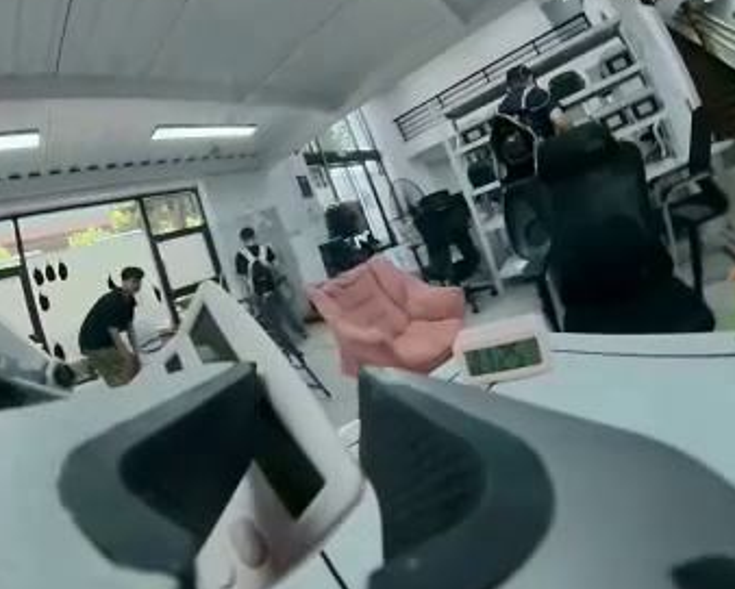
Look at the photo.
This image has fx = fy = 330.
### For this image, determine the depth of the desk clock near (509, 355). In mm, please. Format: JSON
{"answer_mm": 480}

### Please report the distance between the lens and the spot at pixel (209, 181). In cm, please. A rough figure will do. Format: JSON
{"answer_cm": 417}

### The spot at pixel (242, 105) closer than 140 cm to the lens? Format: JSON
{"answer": false}

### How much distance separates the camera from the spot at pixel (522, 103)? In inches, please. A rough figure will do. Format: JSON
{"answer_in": 63}

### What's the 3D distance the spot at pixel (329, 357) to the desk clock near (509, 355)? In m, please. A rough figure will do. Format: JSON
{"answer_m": 2.79}

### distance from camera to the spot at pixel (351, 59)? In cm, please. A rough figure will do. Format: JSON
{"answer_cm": 288}

